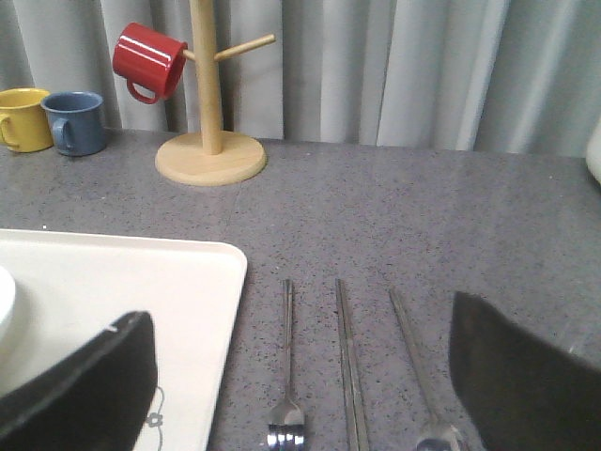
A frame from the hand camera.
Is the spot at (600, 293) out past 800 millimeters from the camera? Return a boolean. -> false
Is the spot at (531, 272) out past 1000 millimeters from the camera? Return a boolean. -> false
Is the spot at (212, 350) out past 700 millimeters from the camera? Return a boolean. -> false
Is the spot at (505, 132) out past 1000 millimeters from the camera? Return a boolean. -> false
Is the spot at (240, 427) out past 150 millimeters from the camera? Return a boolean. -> true
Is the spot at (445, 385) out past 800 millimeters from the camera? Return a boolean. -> false
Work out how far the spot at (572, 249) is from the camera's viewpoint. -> 499 millimeters
